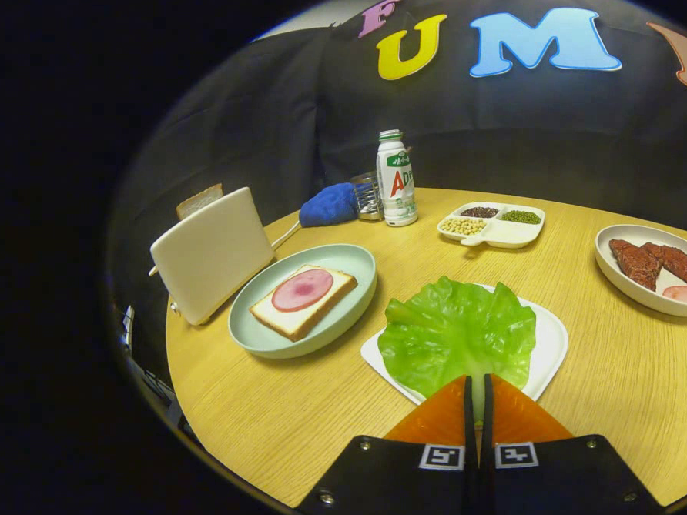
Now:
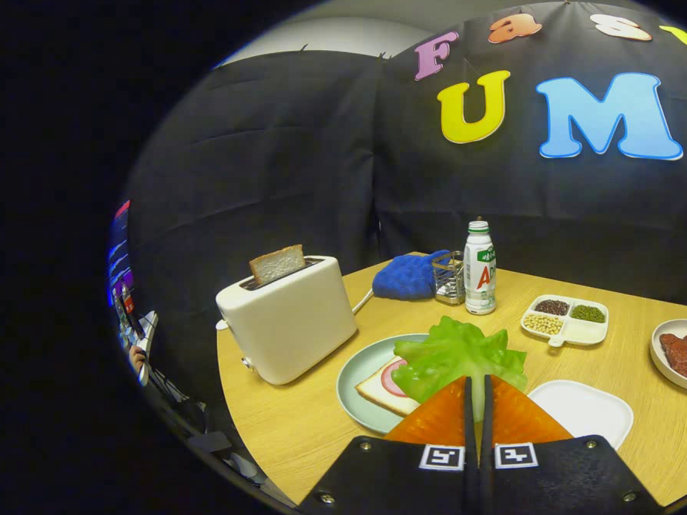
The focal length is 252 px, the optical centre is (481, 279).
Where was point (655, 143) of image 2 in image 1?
[591, 58]
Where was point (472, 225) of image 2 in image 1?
[383, 133]
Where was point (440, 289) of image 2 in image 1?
[363, 208]
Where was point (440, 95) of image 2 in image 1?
[379, 44]
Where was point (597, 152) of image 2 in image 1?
[527, 66]
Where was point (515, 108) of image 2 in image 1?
[448, 42]
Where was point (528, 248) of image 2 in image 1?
[459, 162]
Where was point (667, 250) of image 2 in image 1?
[614, 157]
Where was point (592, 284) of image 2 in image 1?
[532, 195]
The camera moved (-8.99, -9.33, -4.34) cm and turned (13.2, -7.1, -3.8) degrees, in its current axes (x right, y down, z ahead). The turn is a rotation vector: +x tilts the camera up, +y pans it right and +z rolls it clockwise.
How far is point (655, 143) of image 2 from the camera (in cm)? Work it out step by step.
In image 1: (591, 58)
Lens distortion: too large to triangulate
Depth ≈ 37.3 cm
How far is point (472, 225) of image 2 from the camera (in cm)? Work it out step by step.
In image 1: (383, 133)
Lens distortion: too large to triangulate
Depth ≈ 46.6 cm
